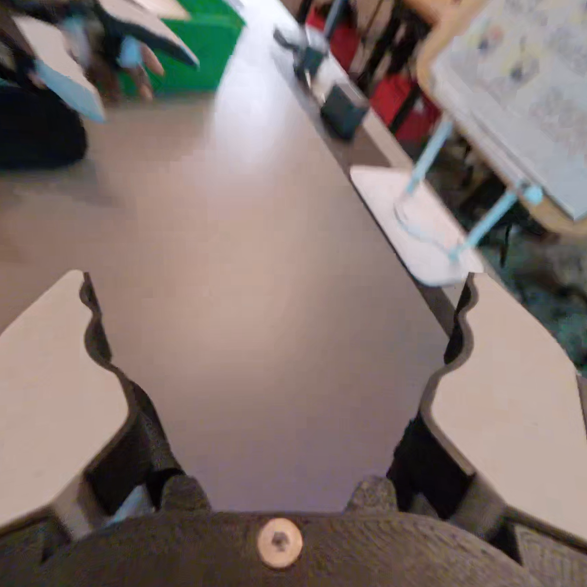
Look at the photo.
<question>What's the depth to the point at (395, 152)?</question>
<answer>71.7 centimeters, roughly.</answer>
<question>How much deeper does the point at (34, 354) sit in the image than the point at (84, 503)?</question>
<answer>Looks like 2.1 centimeters.</answer>
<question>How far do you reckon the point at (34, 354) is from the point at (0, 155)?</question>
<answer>Somewhere around 35.3 centimeters.</answer>
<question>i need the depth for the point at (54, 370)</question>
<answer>The depth is 7.9 centimeters.</answer>
